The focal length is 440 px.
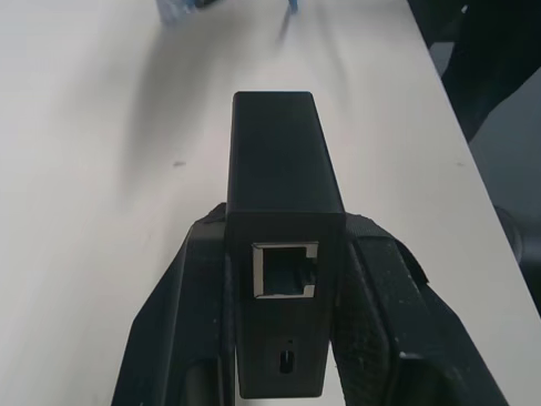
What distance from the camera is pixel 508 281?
19.4 centimetres

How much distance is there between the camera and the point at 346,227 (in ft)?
0.246

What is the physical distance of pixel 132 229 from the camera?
0.183 metres

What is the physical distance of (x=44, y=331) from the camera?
0.149 m

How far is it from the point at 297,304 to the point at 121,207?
0.131 m

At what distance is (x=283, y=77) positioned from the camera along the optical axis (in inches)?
10.74

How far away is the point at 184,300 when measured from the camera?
65 millimetres

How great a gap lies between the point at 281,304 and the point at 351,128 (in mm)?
184

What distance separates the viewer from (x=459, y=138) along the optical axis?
255 millimetres

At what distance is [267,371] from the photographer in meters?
0.088

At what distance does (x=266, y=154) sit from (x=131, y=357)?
45 mm

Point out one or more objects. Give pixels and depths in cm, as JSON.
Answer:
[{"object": "small flat matte black box", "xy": [284, 206], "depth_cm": 7.4}]

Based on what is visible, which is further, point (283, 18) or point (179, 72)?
point (283, 18)

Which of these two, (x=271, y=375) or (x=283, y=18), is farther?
(x=283, y=18)

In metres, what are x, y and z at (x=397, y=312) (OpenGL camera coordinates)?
(0.018, -0.015, -0.064)

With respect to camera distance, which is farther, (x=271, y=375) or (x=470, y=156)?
(x=470, y=156)

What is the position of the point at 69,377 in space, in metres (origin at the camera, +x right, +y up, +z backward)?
(-0.066, -0.058, -0.141)
